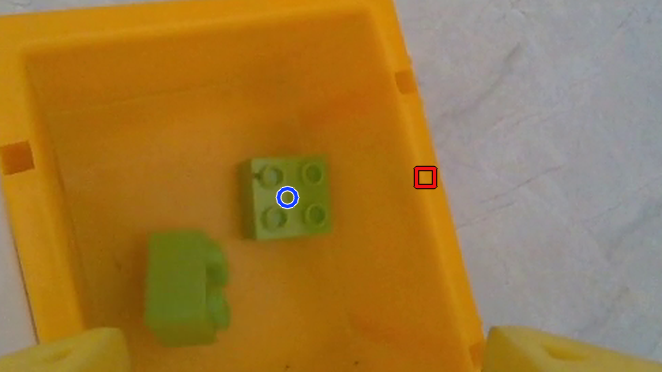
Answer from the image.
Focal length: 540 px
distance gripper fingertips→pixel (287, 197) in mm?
116
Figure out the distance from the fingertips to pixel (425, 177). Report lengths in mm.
88
